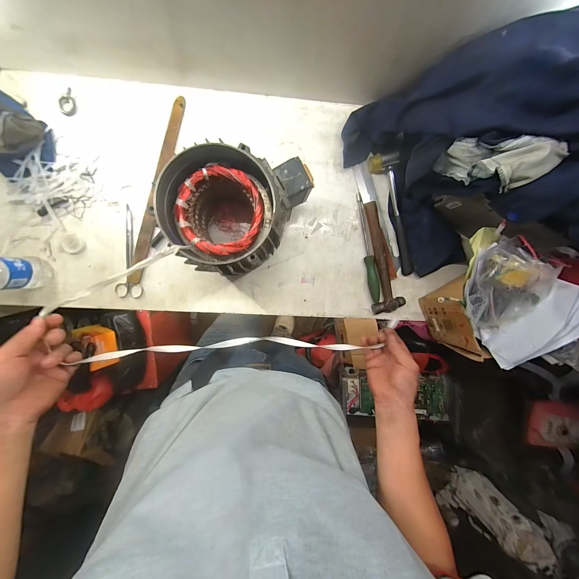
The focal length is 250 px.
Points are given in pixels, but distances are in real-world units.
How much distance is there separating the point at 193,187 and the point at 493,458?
6.660 ft

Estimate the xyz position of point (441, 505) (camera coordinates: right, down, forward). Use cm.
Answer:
(82.1, 116.3, 135.1)

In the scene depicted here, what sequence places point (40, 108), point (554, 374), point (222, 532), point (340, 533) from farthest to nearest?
point (554, 374), point (40, 108), point (340, 533), point (222, 532)

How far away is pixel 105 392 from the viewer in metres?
0.829

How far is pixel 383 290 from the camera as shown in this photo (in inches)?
22.17

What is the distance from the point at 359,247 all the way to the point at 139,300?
0.500m

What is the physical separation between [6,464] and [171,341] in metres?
0.848

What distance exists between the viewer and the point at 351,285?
0.577 metres

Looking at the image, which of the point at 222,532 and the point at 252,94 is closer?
the point at 222,532

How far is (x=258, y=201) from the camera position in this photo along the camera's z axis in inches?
14.82

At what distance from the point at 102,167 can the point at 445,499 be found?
6.671 feet

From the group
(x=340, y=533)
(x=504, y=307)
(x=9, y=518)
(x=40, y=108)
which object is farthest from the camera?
(x=40, y=108)

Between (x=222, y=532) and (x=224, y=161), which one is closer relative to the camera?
(x=222, y=532)

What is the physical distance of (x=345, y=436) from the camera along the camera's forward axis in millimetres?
385

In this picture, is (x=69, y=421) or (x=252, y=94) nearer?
(x=252, y=94)

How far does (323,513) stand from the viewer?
0.233 m

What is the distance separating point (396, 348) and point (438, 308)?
18.0 centimetres

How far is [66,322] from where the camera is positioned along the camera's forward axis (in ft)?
2.661

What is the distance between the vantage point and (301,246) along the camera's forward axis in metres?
0.562

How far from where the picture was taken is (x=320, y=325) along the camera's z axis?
139.0cm

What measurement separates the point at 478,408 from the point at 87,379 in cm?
192.1

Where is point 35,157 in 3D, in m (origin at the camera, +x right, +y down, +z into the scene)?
(-0.499, -0.260, 0.493)

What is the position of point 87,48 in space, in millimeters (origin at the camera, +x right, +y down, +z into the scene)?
(-395, -471, 490)
